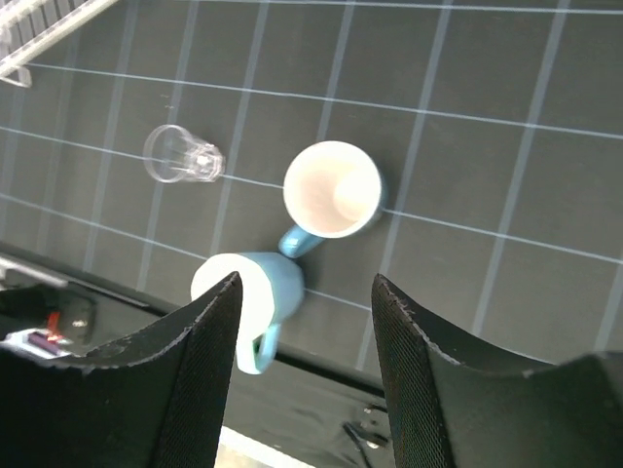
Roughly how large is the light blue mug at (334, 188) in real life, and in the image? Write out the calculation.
Physical span ~ 8.5 cm
Endpoints: (287, 208), (378, 170)
Span in the image = sqrt((378 - 287)**2 + (208 - 170)**2) = 99 px
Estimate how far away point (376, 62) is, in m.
0.413
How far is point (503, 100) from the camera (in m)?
0.370
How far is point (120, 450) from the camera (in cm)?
6.1
